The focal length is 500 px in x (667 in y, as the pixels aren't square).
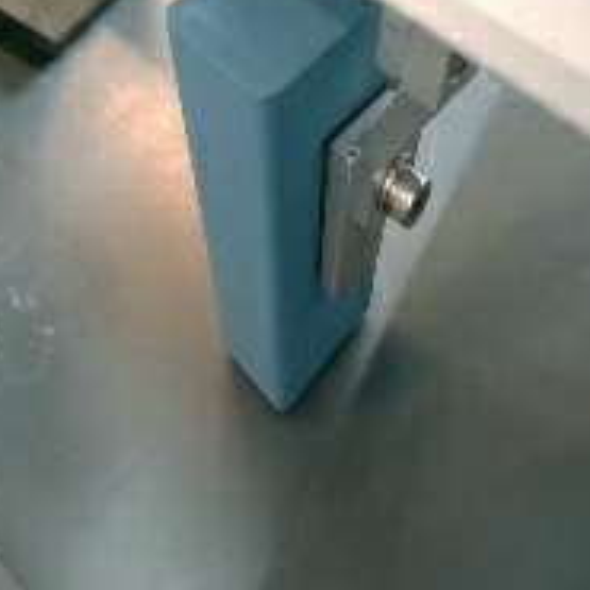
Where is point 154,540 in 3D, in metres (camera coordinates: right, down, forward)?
(-0.045, 0.060, 0.157)

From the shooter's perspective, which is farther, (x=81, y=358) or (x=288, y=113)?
(x=81, y=358)

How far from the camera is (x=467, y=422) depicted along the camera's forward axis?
12.7cm

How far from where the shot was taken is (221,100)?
4.37 inches

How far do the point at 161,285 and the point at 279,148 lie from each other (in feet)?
0.35

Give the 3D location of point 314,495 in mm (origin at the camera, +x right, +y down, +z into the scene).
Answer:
(6, 50, 165)

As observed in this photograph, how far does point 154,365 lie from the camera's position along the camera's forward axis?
184mm

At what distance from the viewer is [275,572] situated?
154 millimetres

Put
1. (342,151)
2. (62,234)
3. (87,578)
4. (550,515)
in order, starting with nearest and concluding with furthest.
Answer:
(550,515), (342,151), (87,578), (62,234)

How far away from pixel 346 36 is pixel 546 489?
0.08m

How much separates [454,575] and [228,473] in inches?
3.34

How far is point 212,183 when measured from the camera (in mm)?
131

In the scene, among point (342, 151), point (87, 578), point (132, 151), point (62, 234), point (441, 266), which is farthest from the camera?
point (132, 151)

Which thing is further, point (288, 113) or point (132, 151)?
point (132, 151)

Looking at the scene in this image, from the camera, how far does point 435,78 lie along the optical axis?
10.1 cm

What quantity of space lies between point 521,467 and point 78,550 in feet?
0.43

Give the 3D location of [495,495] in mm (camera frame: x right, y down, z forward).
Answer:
(43, 33, 108)

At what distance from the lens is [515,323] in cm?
13.7

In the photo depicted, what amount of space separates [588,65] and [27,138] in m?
0.24

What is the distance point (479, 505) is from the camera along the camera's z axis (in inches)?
4.30

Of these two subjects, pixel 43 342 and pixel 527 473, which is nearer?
pixel 527 473

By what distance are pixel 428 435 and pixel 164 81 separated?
0.632 feet

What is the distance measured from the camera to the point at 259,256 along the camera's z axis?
13.2 centimetres
